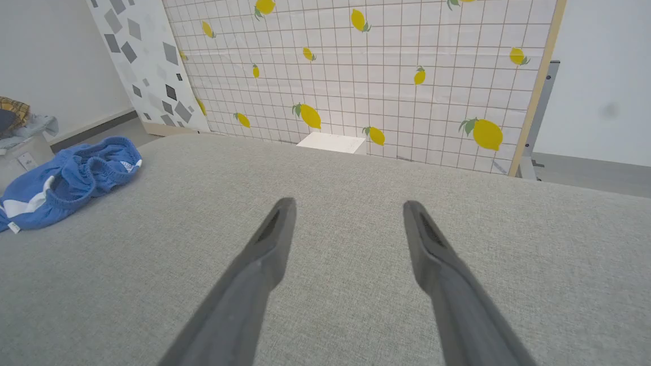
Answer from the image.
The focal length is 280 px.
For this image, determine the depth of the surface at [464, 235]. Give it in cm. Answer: approximately 25.7 cm
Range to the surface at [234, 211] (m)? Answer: approximately 0.327 m
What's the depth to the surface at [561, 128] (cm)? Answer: approximately 80.4 cm
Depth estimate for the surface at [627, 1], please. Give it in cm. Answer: approximately 59.1 cm
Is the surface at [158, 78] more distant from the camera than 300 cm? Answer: no
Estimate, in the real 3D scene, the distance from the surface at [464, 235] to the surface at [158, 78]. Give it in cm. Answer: approximately 143.9 cm
